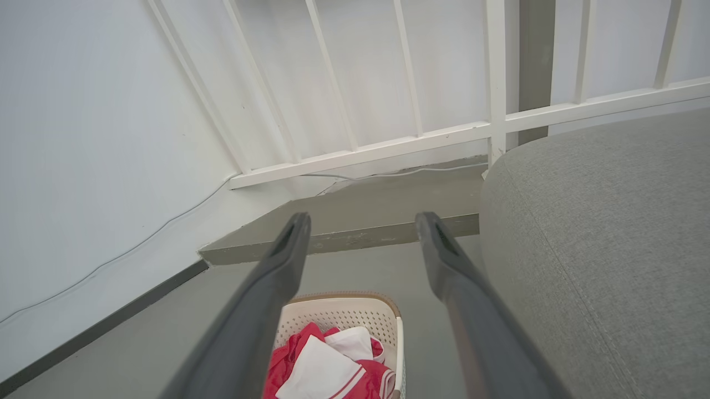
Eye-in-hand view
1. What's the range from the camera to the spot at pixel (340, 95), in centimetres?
73.7cm.
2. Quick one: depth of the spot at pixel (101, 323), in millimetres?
830mm.
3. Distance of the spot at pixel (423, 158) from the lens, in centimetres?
104.0cm.
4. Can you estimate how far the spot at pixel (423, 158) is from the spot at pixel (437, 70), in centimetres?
30.7cm.
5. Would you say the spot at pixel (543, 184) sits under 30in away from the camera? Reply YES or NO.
YES.
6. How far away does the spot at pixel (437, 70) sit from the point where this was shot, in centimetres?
91.0cm.
